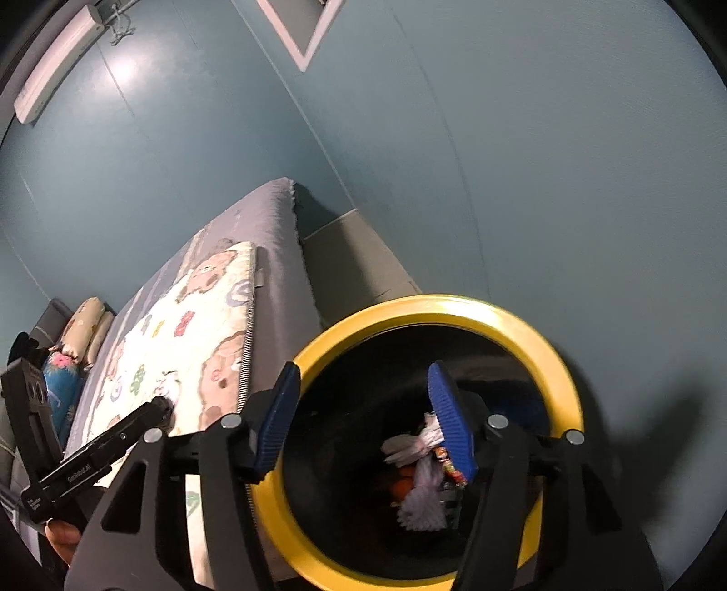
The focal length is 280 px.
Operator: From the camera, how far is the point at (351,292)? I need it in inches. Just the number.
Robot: 48.3
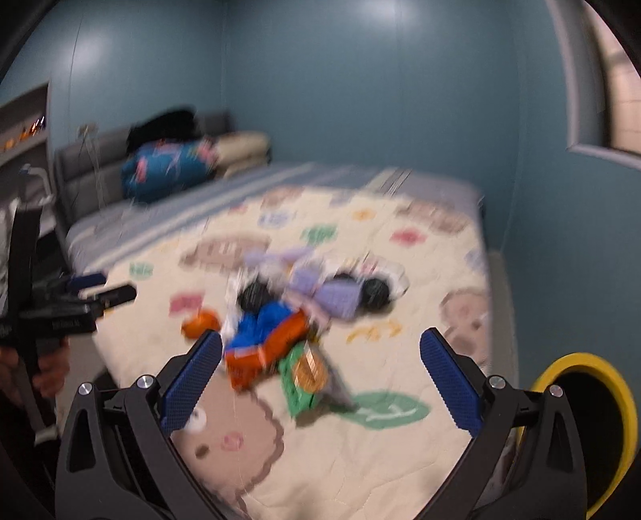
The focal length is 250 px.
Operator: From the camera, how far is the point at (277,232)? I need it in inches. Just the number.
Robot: 26.2
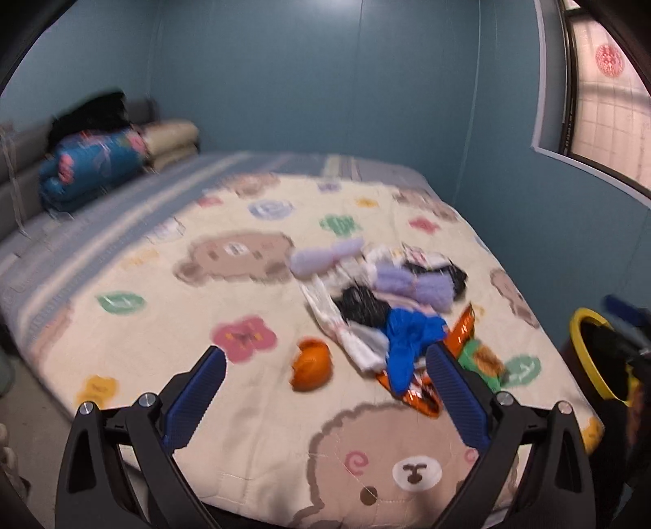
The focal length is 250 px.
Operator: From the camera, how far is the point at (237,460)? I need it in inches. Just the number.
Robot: 6.6
